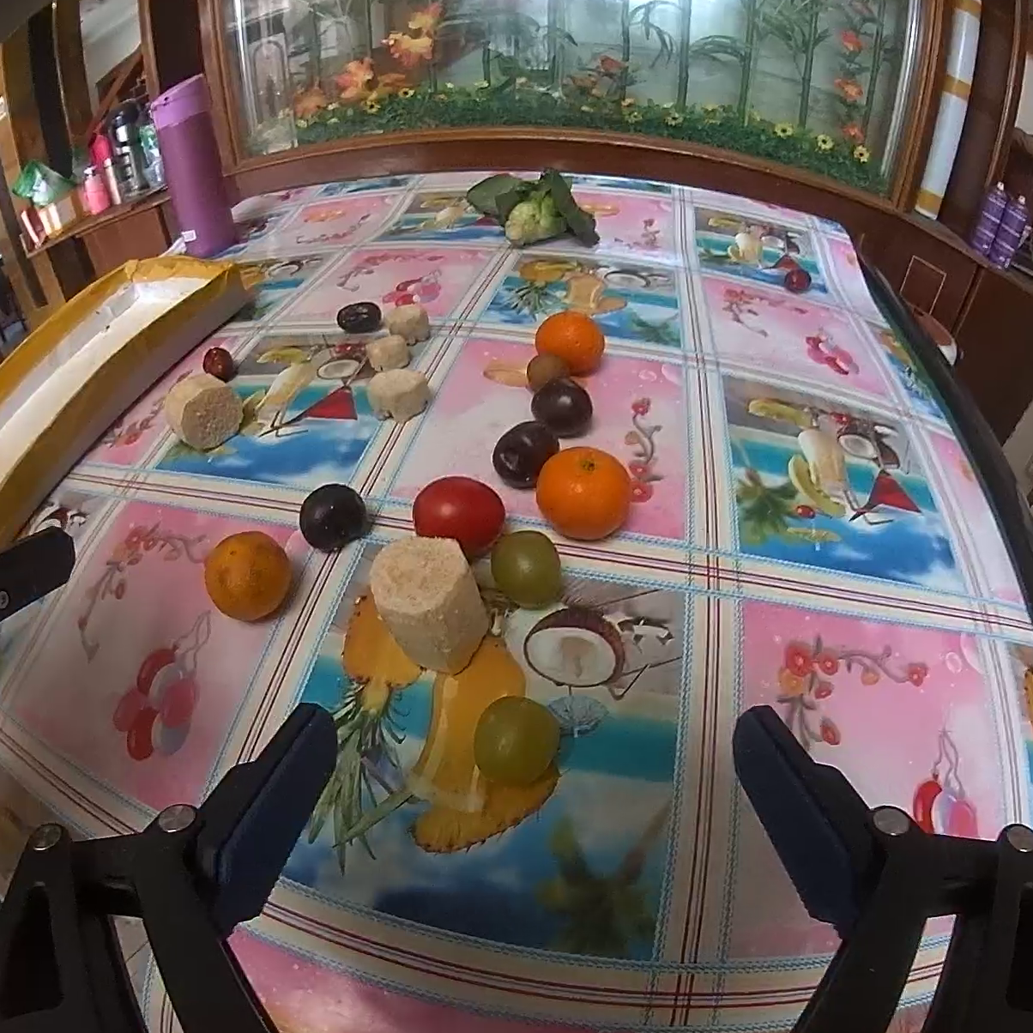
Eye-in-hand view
Input: Suppose a haze effect is added that grows stronger toward the bottom of the picture; which of the red tomato at pixel (461, 510) or the small green round fruit at pixel (518, 733) looks hazier?
Output: the small green round fruit
Input: Scanning the photo from top to bottom, which of the red tomato at pixel (461, 510) or the small green round fruit at pixel (518, 733) would you reach first?
Output: the red tomato
